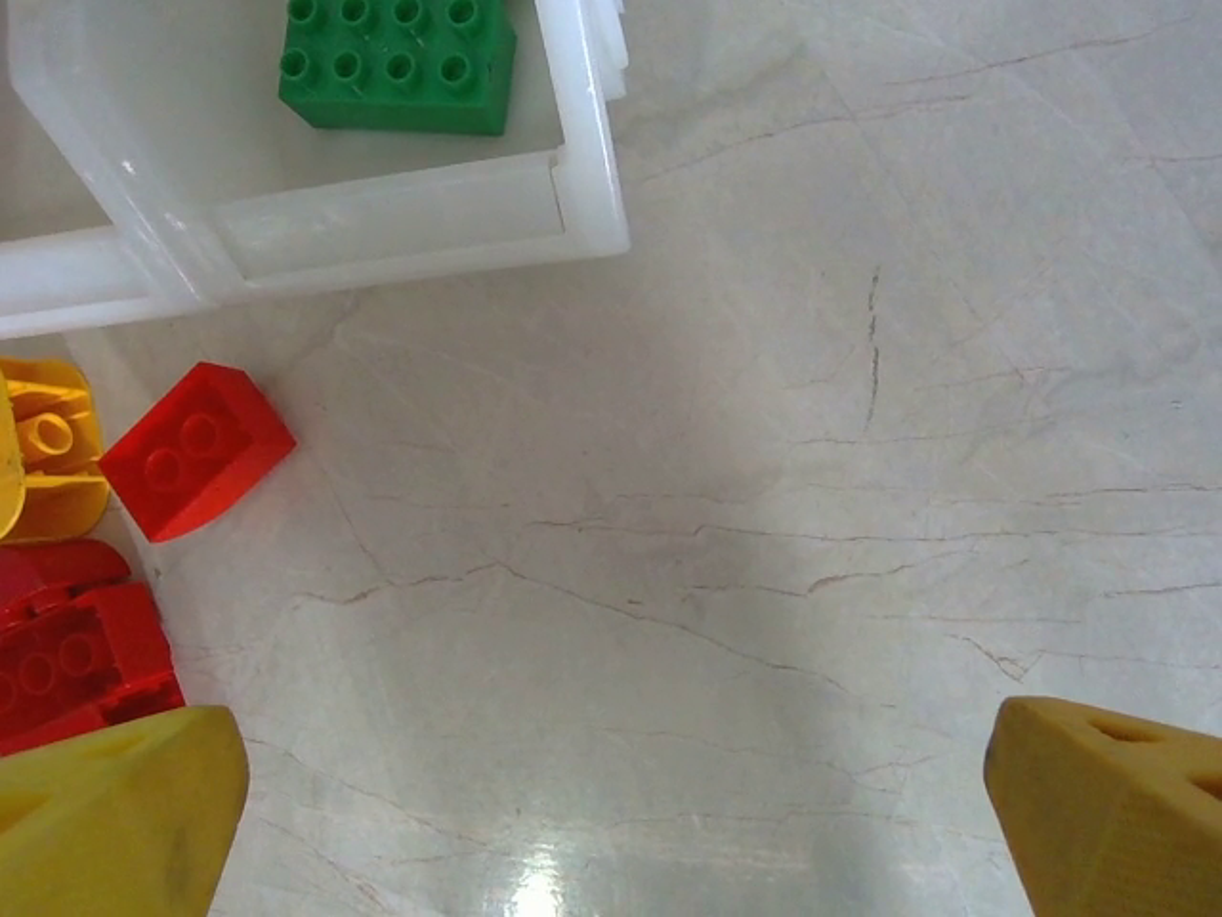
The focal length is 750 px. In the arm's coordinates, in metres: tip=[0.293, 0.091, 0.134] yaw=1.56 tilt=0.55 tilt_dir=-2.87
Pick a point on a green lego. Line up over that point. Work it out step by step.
Green lego: pixel (367, 65)
Spot straight below the gripper: (685, 611)
Gap right in the image ≈ -0.086 m
Gap up in the image ≈ 0.155 m
Image right, in the arm's axes = (cos(yaw), sin(yaw)) = (cos(1.56), sin(1.56)) = (0.011, 1.000)
Image up, in the arm's axes = (-sin(yaw), cos(yaw)) = (-1.000, 0.011)
Move = gap right × image right + gap up × image up = -0.086 × (0.011, 1.000) + 0.155 × (-1.000, 0.011) = (-0.156, -0.084) m
New position = tip + move = (0.293, 0.091) + (-0.156, -0.084) = (0.137, 0.007) m
Distance to move = √((-0.156)² + (-0.084)²) = 0.177 m
Lined up before moving (within 0.02 m)? 0.177 ≥ 0.02, so no
